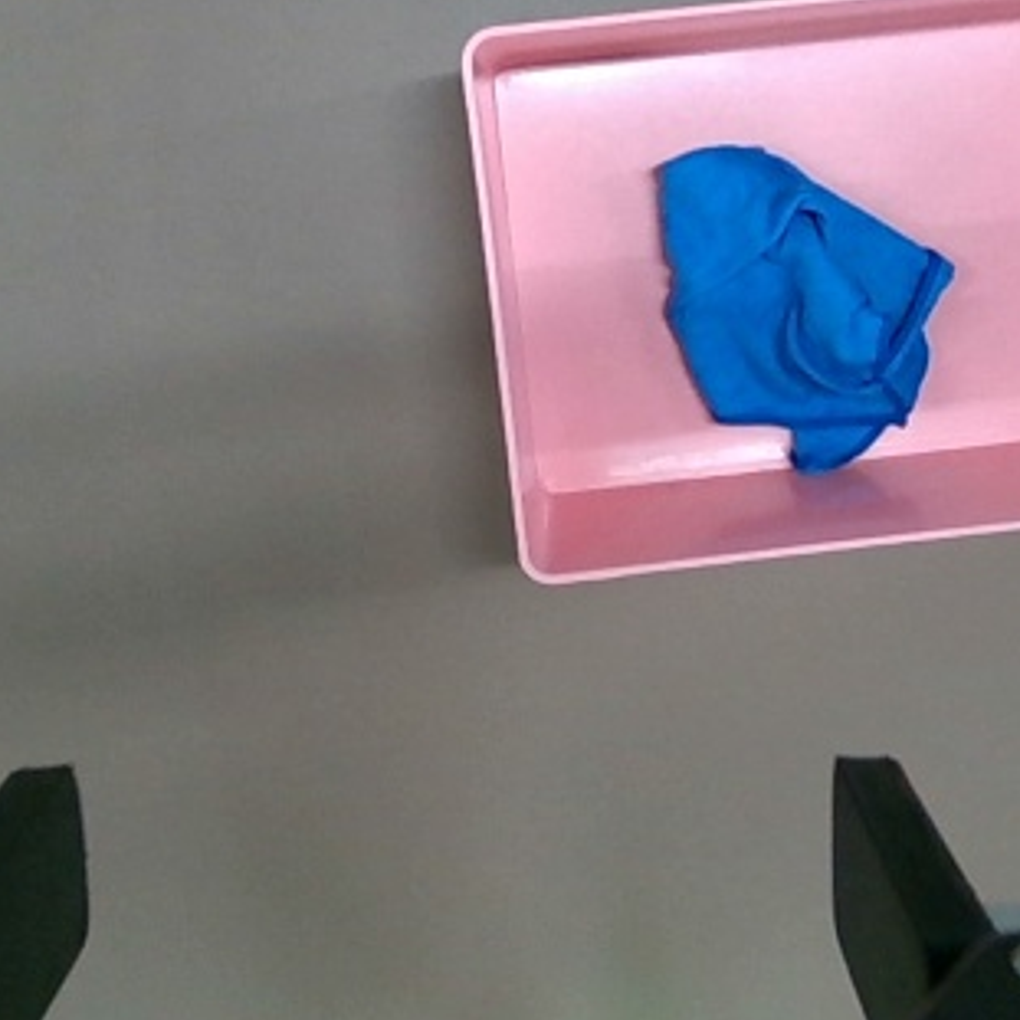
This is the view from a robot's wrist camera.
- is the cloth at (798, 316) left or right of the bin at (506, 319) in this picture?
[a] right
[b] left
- [a] right
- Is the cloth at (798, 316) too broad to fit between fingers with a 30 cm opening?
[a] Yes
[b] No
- [b] No
